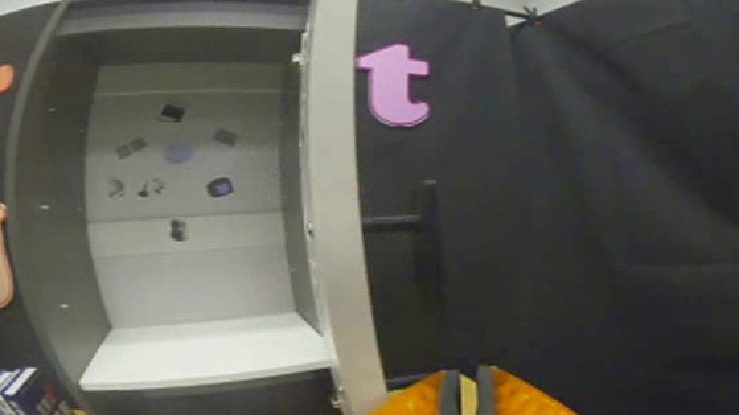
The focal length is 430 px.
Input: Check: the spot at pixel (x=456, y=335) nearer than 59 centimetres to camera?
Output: no
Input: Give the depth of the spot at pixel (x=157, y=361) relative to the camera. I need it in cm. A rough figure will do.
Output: 55 centimetres
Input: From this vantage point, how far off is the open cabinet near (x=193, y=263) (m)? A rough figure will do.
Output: 0.78 metres
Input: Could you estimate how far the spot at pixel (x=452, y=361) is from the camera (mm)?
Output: 1071 millimetres
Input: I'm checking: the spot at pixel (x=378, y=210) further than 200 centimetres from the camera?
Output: no
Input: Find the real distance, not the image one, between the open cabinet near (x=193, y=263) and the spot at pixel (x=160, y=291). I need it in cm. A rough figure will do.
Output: 9 centimetres
